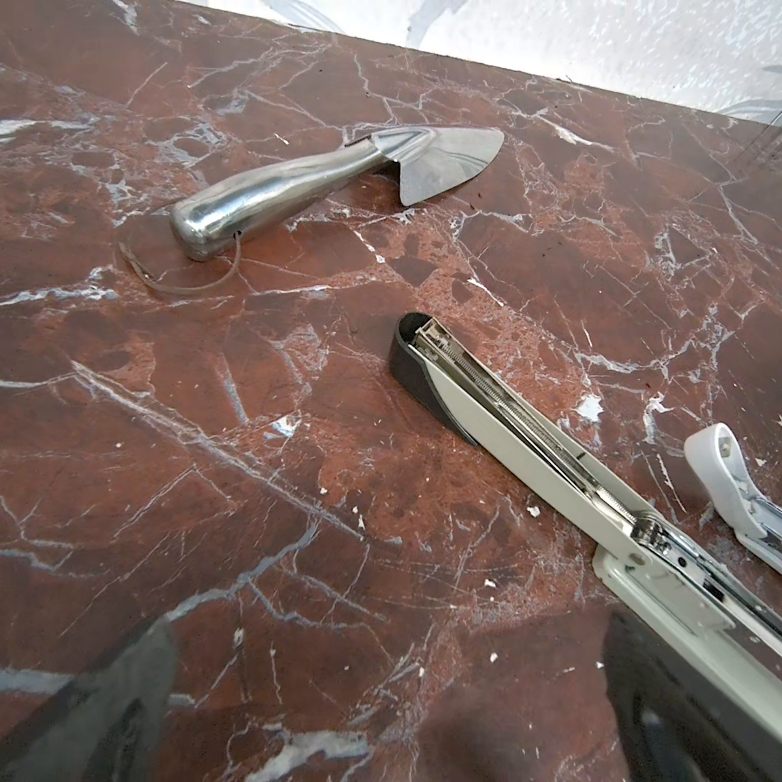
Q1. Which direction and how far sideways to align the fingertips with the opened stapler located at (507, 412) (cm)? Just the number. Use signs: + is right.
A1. 5.9

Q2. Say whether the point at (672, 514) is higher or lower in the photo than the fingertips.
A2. higher

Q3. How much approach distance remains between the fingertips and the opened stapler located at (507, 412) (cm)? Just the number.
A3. 11.9

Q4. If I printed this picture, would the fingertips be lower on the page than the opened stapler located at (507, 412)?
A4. yes

